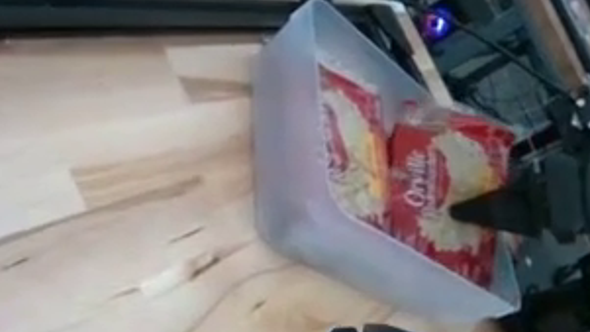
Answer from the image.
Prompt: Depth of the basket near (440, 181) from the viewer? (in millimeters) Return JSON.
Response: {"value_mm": 525}

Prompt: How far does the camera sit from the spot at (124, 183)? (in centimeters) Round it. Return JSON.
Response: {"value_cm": 37}

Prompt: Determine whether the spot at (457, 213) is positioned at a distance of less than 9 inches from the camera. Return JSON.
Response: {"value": false}

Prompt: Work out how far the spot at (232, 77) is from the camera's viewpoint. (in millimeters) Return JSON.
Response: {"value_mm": 513}

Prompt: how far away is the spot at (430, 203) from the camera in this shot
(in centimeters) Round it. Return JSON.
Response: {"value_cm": 51}

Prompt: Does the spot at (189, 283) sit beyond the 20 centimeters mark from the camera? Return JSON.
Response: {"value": true}

